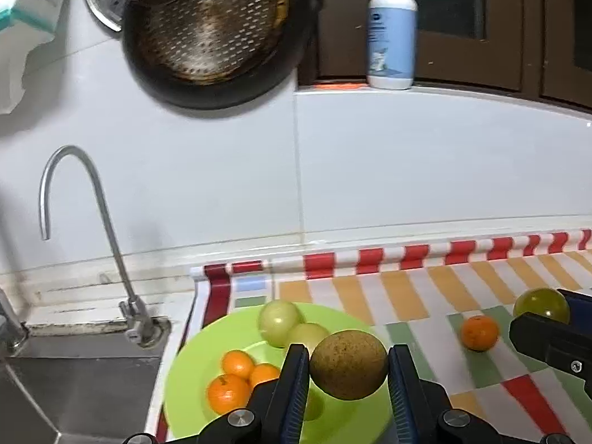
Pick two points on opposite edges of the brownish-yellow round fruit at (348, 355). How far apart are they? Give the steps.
Physical span ≈ 2.5 cm
Edges: (348, 330), (348, 400)
Span in pixels = 400 - 330 = 70 px
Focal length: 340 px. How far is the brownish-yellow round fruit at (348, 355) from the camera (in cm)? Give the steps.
Depth = focal length · physical span / span in pixels = 340 · 2.5 / 70 = 12.1 cm
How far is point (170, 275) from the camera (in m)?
0.43
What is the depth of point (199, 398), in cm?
28.0
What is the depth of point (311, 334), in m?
0.31
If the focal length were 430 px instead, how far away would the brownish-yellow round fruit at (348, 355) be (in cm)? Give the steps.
Depth = focal length · physical span / span in pixels = 430 · 2.5 / 70 = 15.4 cm
